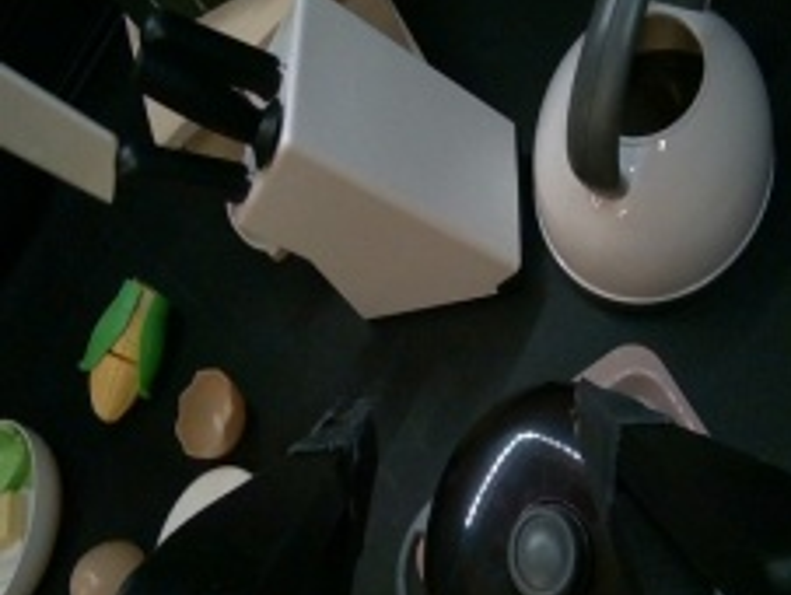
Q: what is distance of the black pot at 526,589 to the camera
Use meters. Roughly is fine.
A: Roughly 0.19 m from the viewpoint.
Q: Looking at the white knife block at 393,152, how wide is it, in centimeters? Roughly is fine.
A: My estimate is 13 cm.
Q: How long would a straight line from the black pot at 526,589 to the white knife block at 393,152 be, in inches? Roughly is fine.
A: That's roughly 6 in.
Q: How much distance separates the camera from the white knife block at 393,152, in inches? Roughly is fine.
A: About 10 in.
